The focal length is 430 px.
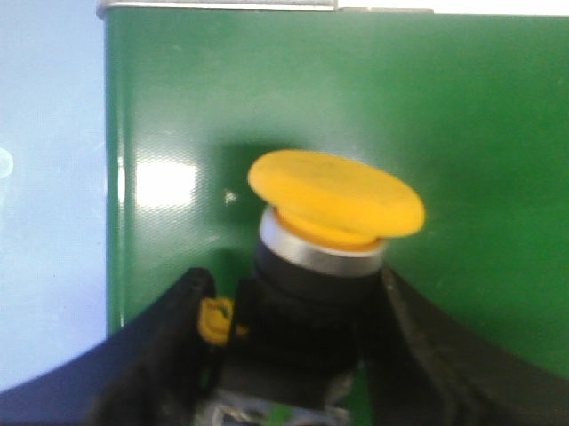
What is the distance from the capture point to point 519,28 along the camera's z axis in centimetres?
15.2

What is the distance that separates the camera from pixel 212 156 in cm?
14.9

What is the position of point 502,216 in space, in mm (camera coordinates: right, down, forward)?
(76, 8, 153)

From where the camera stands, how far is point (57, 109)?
0.210 metres

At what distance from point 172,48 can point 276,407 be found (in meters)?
0.114

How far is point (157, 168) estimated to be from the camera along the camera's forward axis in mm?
149

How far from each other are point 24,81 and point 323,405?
20.0 cm

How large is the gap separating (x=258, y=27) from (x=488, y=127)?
0.086 m

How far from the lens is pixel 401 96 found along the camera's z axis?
0.492 feet

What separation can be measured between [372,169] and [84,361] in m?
0.084

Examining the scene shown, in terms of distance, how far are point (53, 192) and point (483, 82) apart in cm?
19.3

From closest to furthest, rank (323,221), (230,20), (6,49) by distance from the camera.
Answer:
(323,221) → (230,20) → (6,49)

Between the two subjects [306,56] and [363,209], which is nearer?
[363,209]

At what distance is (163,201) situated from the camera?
14.9 centimetres

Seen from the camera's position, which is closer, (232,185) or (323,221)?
(323,221)

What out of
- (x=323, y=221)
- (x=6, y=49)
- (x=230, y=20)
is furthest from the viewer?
(x=6, y=49)

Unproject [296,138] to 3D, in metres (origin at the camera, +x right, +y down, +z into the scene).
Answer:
(0.004, -0.019, 0.149)

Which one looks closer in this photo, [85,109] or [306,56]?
[306,56]

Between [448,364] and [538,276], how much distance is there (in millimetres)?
102

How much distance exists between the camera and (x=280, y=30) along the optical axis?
14.7cm

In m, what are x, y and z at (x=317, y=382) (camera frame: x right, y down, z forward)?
(0.008, 0.044, 0.102)

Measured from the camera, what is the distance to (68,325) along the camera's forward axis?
21.2 centimetres

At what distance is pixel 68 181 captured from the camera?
21.2 cm
